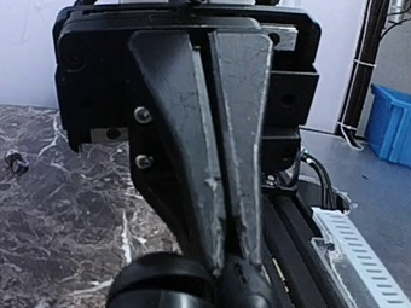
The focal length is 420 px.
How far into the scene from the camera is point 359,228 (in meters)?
0.428

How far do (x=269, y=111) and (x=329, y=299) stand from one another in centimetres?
20.3

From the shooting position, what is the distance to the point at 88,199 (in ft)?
1.246

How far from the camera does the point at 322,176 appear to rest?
0.530 m

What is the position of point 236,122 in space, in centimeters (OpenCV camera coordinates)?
(0.8, -0.9, 11.4)

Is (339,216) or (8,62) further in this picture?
(8,62)

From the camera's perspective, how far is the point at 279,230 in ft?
1.304

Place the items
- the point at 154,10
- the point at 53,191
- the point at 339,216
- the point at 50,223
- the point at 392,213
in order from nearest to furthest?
1. the point at 154,10
2. the point at 50,223
3. the point at 53,191
4. the point at 339,216
5. the point at 392,213

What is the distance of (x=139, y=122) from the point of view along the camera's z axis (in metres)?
0.141

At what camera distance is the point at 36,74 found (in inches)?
26.73

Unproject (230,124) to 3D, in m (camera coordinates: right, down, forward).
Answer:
(0.007, -0.008, 0.113)

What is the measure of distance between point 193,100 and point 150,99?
0.040 feet

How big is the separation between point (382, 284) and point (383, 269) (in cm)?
2.6

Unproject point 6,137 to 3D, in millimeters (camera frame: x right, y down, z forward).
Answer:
(-254, -26, 491)

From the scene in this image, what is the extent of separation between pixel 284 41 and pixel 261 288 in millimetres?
101

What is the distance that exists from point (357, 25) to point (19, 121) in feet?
2.007

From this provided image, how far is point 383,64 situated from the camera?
911mm

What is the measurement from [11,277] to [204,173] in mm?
215

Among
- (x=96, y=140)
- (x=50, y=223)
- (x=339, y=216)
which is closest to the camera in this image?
(x=96, y=140)

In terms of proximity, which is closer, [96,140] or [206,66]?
[206,66]

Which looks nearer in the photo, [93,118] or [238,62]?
[238,62]

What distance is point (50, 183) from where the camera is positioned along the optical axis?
0.397m

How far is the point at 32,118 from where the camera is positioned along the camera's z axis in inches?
22.44
